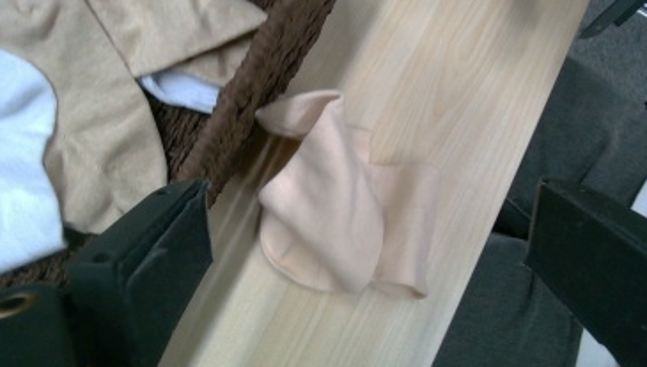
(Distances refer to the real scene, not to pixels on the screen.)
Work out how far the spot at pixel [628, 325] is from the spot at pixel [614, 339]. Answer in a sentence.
Measured point to point, the spot at pixel [628, 325] and the spot at pixel [614, 339] are 5 millimeters apart.

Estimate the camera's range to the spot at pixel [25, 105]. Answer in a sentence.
The distance between the camera and the spot at pixel [25, 105] comes out to 215 millimeters.

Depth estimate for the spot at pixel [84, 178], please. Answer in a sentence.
The z-distance from the camera to the spot at pixel [84, 178] is 220 millimeters.

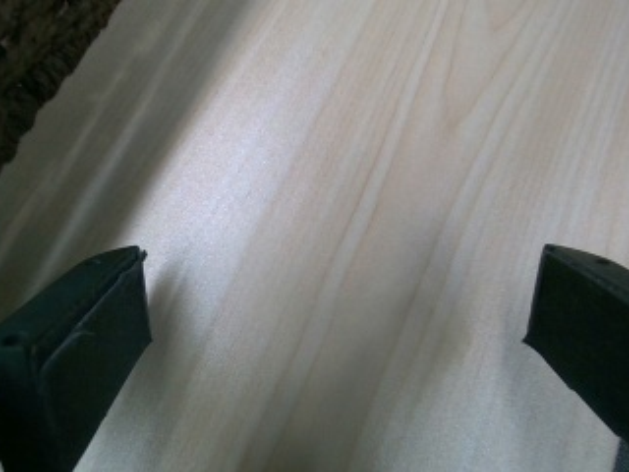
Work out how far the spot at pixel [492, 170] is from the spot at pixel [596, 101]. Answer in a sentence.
Measured point to point, the spot at pixel [492, 170] and the spot at pixel [596, 101] are 44 millimeters apart.

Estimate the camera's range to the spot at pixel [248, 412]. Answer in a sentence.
The distance between the camera and the spot at pixel [248, 412] comes out to 102 millimeters.

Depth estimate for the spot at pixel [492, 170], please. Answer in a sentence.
The z-distance from the camera to the spot at pixel [492, 170] is 126 millimeters.

